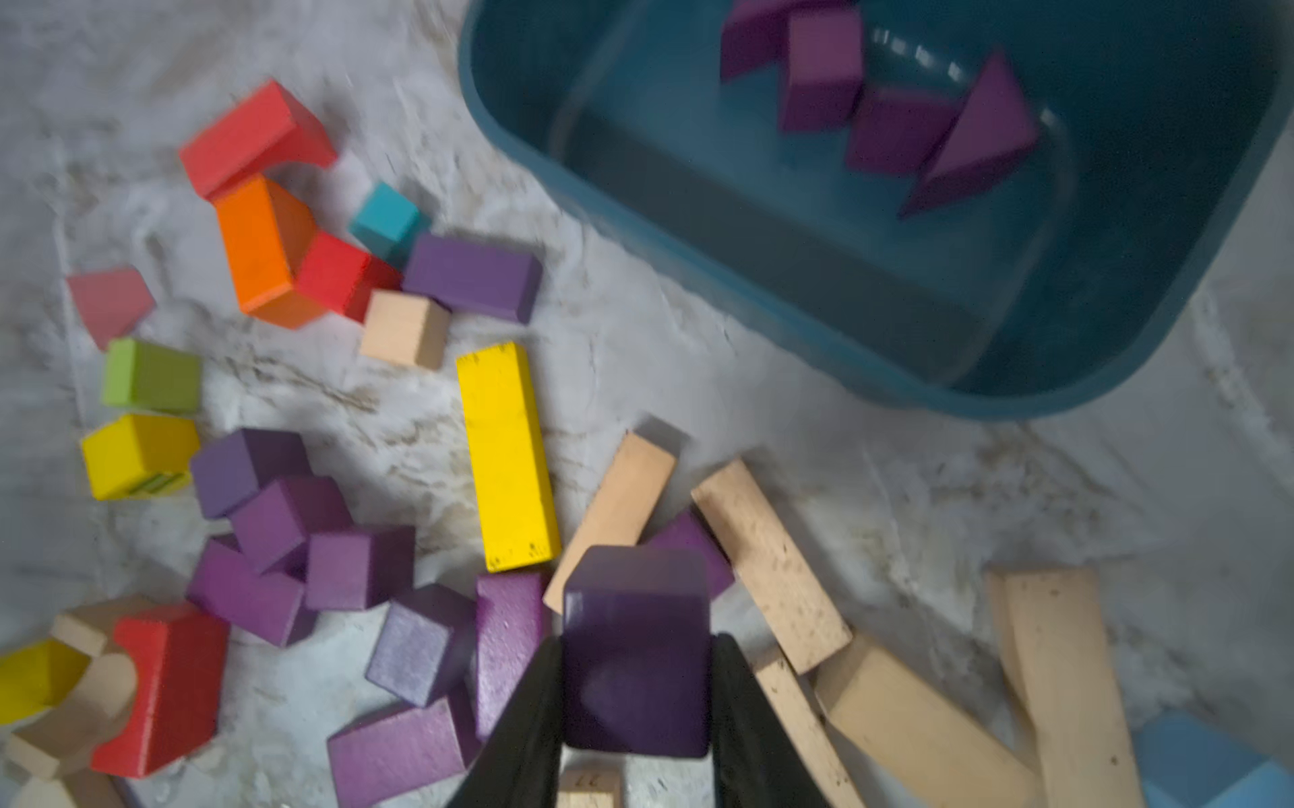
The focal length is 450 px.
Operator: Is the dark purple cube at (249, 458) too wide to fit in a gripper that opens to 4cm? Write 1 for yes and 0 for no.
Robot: 0
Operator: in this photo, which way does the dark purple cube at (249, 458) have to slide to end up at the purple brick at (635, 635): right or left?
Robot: right
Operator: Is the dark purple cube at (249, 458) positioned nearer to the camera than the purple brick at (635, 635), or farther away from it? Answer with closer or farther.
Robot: farther
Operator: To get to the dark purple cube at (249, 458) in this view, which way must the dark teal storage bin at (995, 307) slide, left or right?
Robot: left
